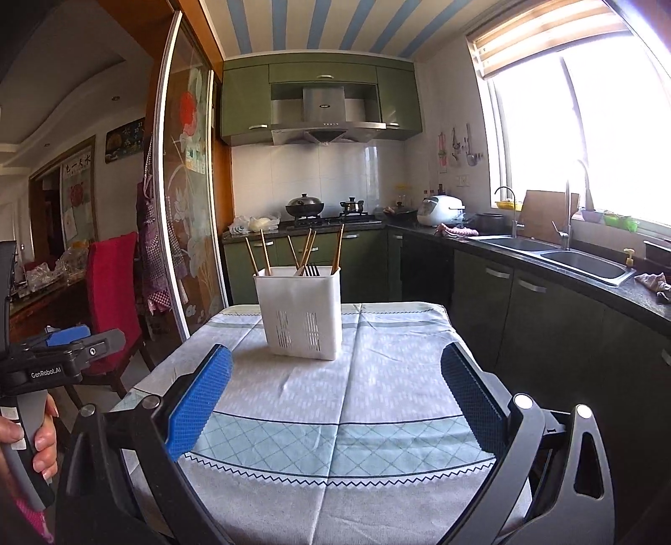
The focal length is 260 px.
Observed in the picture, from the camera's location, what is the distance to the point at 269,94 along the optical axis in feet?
5.58

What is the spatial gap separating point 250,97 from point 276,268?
6.492 feet

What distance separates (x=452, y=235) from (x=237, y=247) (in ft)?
4.80

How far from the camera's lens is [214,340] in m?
0.53

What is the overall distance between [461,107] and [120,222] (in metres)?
3.43

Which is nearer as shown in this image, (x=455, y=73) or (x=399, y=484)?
(x=399, y=484)

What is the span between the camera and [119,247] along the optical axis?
0.89 metres

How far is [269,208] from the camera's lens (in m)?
2.32

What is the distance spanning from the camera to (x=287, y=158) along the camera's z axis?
2233 millimetres

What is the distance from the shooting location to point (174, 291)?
96.9 centimetres

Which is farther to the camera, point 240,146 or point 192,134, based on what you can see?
point 240,146

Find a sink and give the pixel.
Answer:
(582, 259)

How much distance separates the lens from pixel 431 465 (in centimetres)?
21.5

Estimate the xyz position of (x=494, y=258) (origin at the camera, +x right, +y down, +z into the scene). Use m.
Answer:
(0.626, -0.071, 0.863)

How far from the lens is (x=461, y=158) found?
5.469 feet

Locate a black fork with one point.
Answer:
[311,270]

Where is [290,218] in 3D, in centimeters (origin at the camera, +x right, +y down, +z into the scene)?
(-39.4, -54.0, 233.8)

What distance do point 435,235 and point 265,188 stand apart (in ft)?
5.41

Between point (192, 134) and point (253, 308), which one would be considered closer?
point (253, 308)
